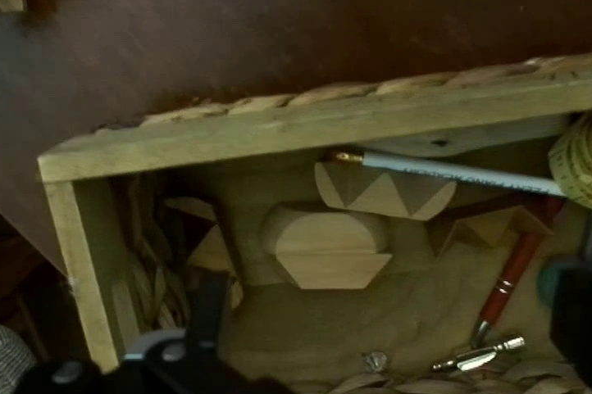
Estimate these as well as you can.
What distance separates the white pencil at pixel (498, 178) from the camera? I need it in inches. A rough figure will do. 12 inches
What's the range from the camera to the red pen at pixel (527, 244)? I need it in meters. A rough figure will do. 0.34 meters
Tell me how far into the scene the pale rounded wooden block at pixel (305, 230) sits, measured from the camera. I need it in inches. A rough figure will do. 13 inches
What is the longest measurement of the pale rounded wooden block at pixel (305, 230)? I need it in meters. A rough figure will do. 0.07 meters
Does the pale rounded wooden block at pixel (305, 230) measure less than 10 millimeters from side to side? No
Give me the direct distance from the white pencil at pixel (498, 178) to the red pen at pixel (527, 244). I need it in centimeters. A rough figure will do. 5 centimeters
